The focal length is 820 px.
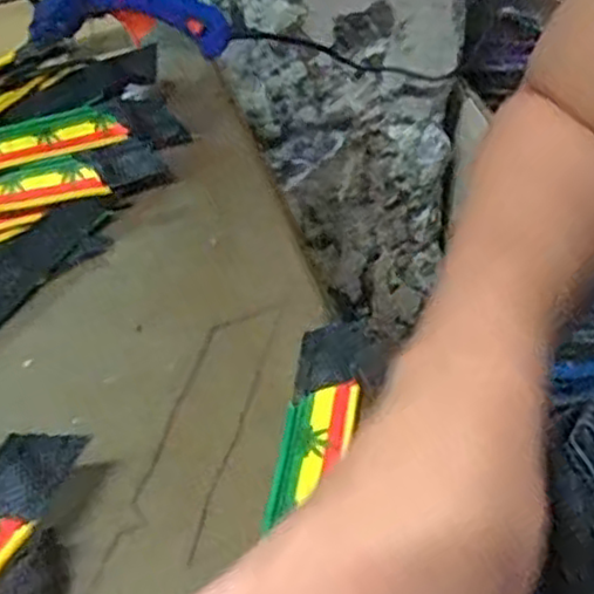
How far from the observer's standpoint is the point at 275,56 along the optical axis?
0.62m

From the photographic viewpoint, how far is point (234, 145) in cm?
47.1

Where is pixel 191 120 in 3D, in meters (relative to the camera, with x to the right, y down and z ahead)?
(-0.063, -0.106, 0.482)

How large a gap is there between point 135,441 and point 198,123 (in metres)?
0.23

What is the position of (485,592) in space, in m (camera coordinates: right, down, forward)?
(0.048, 0.076, 0.222)

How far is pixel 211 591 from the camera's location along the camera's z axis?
0.23 m

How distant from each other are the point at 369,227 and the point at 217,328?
1.350ft

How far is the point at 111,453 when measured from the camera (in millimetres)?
322

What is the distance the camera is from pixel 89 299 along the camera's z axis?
1.259 ft

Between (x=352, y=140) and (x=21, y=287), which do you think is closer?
(x=21, y=287)

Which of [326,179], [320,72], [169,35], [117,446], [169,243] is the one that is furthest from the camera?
[326,179]

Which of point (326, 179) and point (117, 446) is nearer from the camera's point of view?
point (117, 446)

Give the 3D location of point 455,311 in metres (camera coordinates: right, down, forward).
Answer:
(0.054, 0.004, 0.284)

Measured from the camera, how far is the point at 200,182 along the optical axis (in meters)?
0.44

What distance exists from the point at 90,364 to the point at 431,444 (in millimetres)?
175

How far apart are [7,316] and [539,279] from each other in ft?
0.78

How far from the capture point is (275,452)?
12.46 inches

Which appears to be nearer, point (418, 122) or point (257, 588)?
point (257, 588)

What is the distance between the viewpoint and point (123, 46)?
0.56m

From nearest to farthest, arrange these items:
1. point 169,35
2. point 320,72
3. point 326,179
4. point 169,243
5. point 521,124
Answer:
point 521,124, point 169,243, point 169,35, point 320,72, point 326,179

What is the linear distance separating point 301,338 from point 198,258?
0.243 ft

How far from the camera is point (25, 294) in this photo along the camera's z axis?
38.6 centimetres

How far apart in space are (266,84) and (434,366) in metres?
0.43
